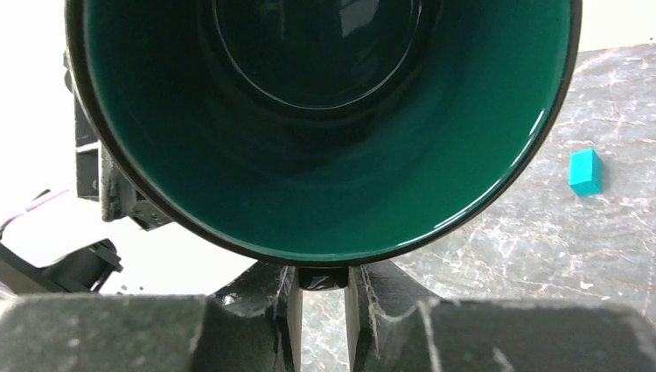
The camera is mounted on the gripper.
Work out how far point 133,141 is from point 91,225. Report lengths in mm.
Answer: Roughly 335 millimetres in a straight line.
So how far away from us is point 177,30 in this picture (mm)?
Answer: The depth is 103 millimetres.
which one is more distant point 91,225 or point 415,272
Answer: The farther one is point 415,272.
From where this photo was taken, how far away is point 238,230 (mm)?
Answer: It's 90 millimetres away.
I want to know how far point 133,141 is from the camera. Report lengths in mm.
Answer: About 80 millimetres from the camera.
